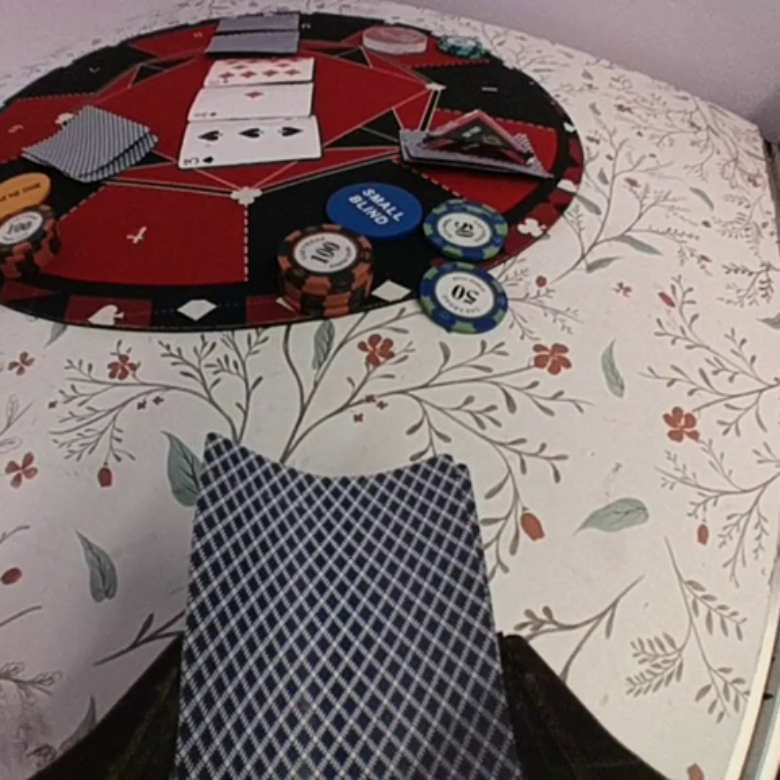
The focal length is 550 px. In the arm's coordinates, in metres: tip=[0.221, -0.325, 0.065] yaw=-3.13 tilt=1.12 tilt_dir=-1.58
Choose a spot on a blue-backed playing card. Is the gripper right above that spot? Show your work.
Blue-backed playing card: at (342, 602)
Spot straight below the gripper: (351, 662)
Offset right in the picture ≈ -0.002 m
Offset up in the picture ≈ 0.010 m
Picture right, in the arm's axes = (cos(yaw), sin(yaw)) = (cos(-3.13), sin(-3.13)) = (-1.000, -0.012)
Picture up, in the arm's axes = (-sin(yaw), cos(yaw)) = (0.012, -1.000)
Move = offset right × picture right + offset up × picture up = -0.002 × (-1.000, -0.012) + 0.010 × (0.012, -1.000) = (0.002, -0.010) m
Goal = tip + move = (0.221, -0.325) + (0.002, -0.010) = (0.223, -0.335) m
Distance to move = √(0.002² + (-0.010)²) = 0.010 m
Lined up (within 0.02 m)? 0.010 < 0.02, so yes
